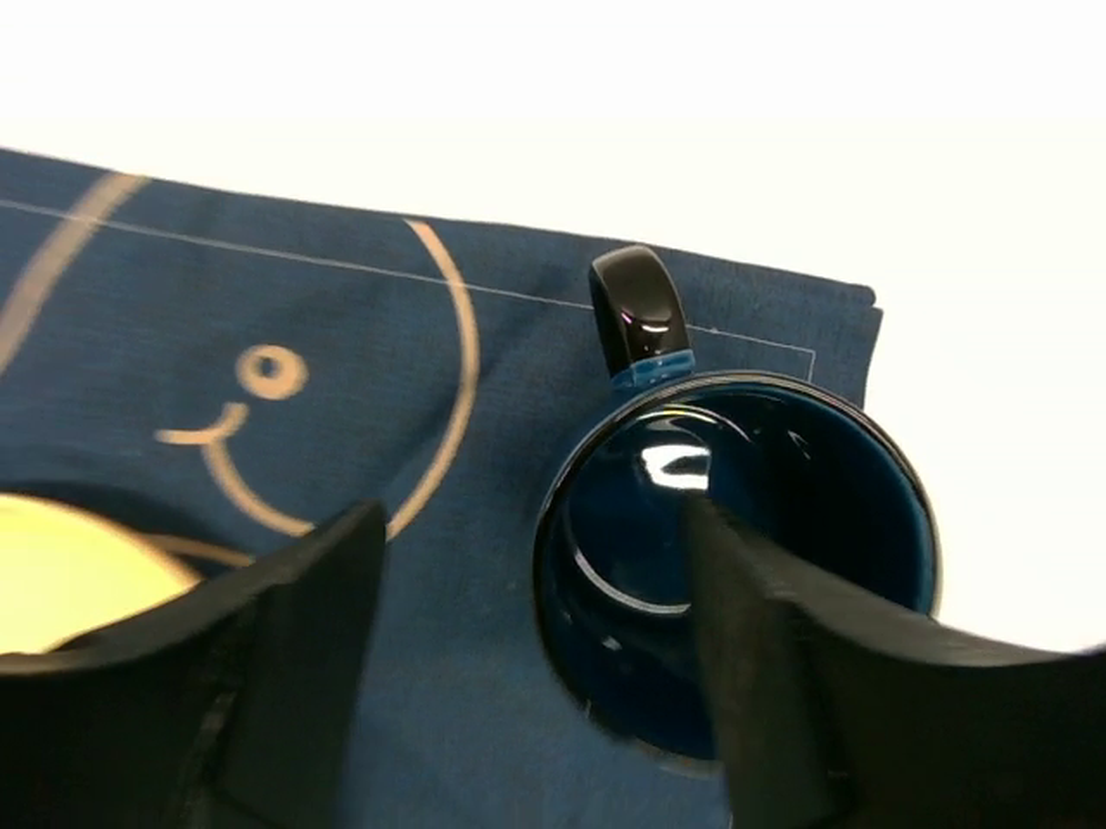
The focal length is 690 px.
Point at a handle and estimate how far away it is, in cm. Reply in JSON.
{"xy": [635, 301], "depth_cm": 15.2}
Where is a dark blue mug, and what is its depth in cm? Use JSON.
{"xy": [597, 562], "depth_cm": 21.9}
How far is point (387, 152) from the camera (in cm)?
21.9
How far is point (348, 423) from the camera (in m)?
0.22
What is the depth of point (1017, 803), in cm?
4.6
